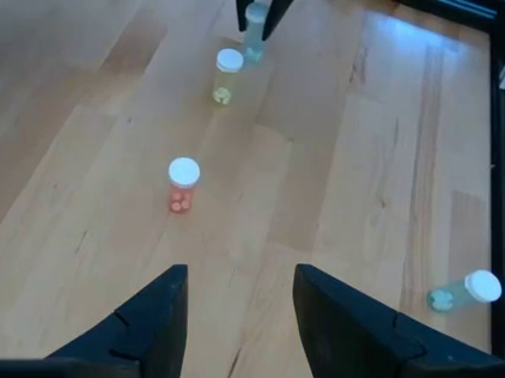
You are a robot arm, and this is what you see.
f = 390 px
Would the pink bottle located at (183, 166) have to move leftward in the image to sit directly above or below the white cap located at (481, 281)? no
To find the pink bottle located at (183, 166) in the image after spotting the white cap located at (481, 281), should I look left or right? left
